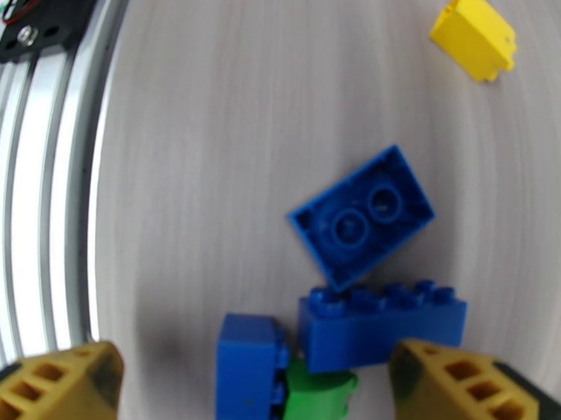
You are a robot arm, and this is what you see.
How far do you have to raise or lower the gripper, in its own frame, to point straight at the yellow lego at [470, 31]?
Go 11.4 cm up.

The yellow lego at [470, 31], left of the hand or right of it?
It's right for the yellow lego at [470, 31].

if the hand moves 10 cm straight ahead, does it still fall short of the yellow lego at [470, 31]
No.

